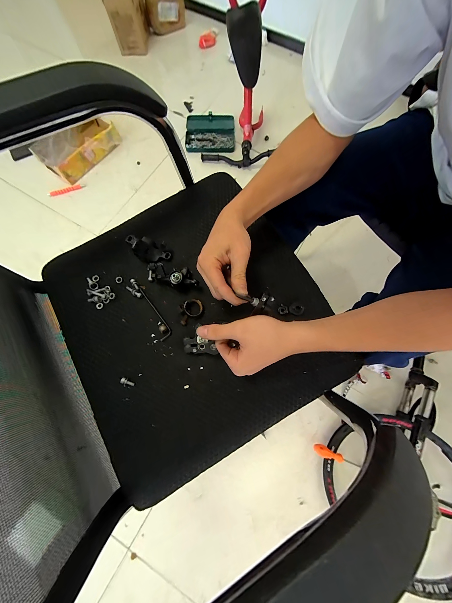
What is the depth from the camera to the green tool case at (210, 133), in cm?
102.7
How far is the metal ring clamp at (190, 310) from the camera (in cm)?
36.0
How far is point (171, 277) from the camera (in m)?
0.341
